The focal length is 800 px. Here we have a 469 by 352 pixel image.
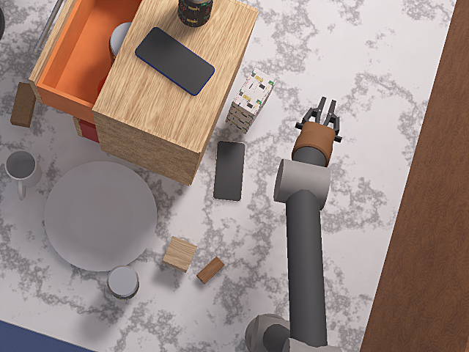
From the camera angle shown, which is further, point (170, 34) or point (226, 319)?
point (226, 319)

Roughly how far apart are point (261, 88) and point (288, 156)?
21.3 cm

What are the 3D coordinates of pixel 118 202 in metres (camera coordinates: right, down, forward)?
(-0.261, 0.060, 1.789)

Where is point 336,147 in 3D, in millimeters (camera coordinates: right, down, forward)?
(241, -67, 1877)

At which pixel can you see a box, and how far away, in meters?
(23,105), 1.784 meters

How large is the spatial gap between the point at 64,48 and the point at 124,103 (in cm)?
20.2

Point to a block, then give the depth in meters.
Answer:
(210, 270), 1.763 meters

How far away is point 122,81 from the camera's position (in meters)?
1.517

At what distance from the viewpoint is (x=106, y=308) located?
1.743 m

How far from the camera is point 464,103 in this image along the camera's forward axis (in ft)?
5.344

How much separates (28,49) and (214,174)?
52.0 centimetres

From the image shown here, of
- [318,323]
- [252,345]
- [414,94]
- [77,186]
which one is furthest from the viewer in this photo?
[414,94]

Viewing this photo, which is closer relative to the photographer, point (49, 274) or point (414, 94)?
point (49, 274)

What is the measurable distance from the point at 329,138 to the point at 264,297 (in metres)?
0.471

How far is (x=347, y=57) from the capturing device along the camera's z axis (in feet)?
6.324

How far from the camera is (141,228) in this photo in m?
1.777

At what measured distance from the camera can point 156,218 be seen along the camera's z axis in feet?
5.834

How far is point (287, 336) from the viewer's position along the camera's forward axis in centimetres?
144.4

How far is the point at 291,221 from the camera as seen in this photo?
4.464ft
